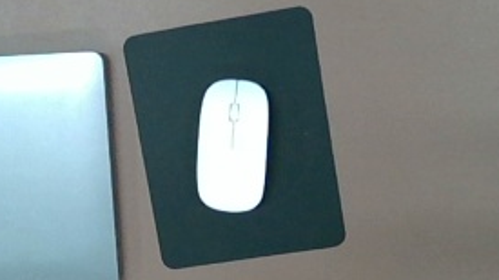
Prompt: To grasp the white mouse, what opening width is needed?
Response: 56 mm

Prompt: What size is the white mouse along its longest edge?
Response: 112 mm

